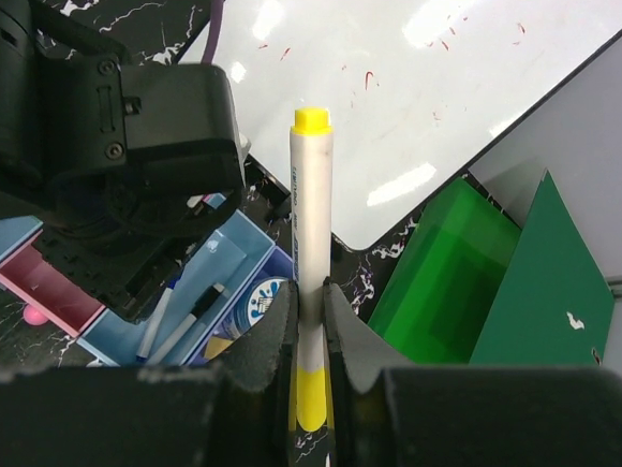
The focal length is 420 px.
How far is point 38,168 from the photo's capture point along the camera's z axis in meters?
0.146

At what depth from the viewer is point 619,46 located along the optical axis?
43.9 cm

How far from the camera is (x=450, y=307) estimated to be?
56.8 cm

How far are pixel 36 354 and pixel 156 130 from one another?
0.290 metres

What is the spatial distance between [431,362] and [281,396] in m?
0.501

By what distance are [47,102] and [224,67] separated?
0.949 ft

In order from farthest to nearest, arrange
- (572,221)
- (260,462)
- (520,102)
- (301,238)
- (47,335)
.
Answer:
(572,221)
(520,102)
(47,335)
(301,238)
(260,462)

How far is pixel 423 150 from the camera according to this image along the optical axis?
1.460 ft

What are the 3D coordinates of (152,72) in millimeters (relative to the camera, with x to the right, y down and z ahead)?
(-66, -68, 177)

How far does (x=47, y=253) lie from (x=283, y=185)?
0.250m

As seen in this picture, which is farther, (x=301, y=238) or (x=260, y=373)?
(x=301, y=238)

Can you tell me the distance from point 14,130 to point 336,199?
361mm

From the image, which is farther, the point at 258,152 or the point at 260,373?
the point at 258,152

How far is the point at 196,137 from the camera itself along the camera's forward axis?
0.174 m

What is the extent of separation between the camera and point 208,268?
17.14 inches

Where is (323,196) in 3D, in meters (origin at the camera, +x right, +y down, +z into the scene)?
(0.004, -0.011, 0.129)

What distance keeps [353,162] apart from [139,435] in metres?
0.440

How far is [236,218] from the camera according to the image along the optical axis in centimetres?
40.3

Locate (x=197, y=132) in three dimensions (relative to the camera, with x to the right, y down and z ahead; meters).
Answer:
(-0.047, -0.042, 0.174)

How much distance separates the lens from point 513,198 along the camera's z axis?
0.651 metres

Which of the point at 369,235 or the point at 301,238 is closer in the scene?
the point at 301,238

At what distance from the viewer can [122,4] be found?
1.517 feet

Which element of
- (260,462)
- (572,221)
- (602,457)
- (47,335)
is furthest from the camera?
(572,221)
